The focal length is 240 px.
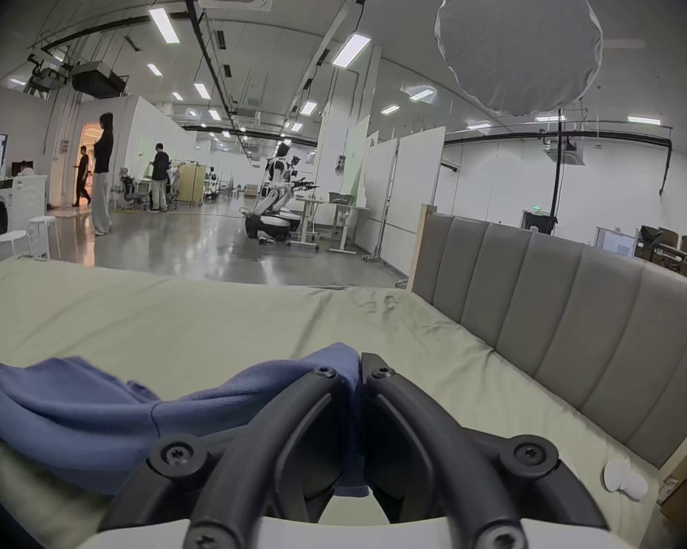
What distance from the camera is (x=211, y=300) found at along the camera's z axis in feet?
2.11

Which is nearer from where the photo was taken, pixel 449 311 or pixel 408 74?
pixel 449 311

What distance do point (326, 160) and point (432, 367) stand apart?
231.76 inches

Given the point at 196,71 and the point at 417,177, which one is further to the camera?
the point at 196,71

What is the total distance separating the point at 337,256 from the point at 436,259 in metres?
2.62

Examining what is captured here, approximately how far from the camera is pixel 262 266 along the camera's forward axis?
2.54m

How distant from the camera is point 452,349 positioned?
0.58 meters

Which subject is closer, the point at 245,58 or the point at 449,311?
the point at 449,311

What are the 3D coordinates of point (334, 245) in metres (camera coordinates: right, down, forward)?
(-0.155, -0.496, 4.141)

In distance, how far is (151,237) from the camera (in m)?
2.83

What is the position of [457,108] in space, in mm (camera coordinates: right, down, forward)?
(3999, -5795, 6595)

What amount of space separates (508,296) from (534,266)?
11.3 centimetres

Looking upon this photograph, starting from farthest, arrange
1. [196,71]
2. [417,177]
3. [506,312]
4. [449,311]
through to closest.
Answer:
[196,71], [417,177], [449,311], [506,312]

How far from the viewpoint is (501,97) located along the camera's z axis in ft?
2.38

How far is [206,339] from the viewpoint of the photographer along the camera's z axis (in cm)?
47.3

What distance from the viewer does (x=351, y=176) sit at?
368.7cm

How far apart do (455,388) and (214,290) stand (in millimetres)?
722

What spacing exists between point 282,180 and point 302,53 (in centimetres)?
482.3

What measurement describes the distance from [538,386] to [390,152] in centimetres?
342.7

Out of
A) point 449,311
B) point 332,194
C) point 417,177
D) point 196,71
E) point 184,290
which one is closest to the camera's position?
point 184,290

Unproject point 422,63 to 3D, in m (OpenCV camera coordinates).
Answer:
(2.175, -5.923, 4.866)

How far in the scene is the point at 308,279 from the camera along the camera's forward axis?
239.4cm

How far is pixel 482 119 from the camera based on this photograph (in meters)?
6.70
